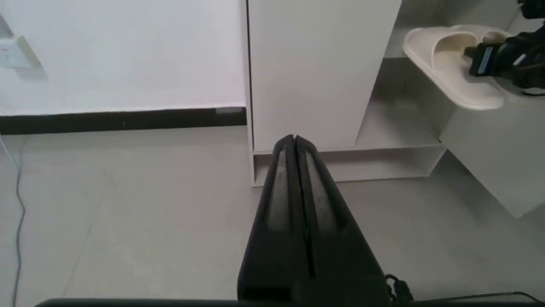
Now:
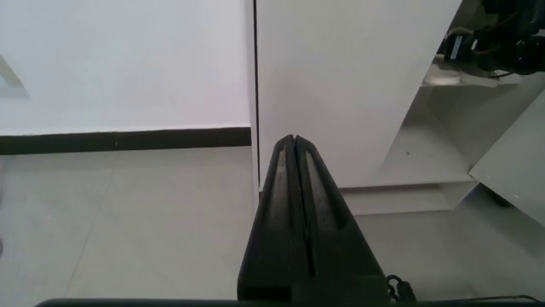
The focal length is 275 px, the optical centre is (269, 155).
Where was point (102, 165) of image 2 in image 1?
[111, 143]
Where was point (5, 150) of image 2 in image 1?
[22, 130]
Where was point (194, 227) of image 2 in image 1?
[196, 192]
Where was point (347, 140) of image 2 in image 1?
[327, 102]
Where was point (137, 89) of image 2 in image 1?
[144, 71]
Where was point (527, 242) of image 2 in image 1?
[492, 202]
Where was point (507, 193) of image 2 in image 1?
[468, 151]
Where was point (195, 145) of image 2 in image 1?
[195, 124]
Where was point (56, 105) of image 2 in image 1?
[71, 86]
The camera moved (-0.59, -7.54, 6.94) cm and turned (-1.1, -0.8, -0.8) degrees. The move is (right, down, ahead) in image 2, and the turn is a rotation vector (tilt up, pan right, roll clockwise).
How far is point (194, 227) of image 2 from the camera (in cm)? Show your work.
Match in image 1: (196, 192)
Lens distortion: small
Without the rotation = (196, 192) rotated by (1.1, 0.8, 0.8) degrees = (200, 186)
Parallax in y = 186 - 227 = -41 px
Pixels from centre = 186 - 155 = 31 px
Depth = (focal length · move down - pixels from centre · move ahead) / parallax = (275 · (-7.54) - 31 · 6.94) / (-41) = (-2073.5 - 215.14) / (-41) = -2288.64 / (-41) = 55.8 cm
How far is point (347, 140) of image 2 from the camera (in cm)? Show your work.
Match in image 1: (327, 102)
Lens distortion: small
Without the rotation = (327, 102) rotated by (1.1, 0.8, 0.8) degrees = (332, 97)
Parallax in y = 97 - 140 = -43 px
Pixels from centre = 97 - 155 = -58 px
Depth = (focal length · move down - pixels from centre · move ahead) / parallax = (275 · (-7.54) - (-58) · 6.94) / (-43) = (-2073.5 - (-402.52)) / (-43) = -1670.98 / (-43) = 38.9 cm
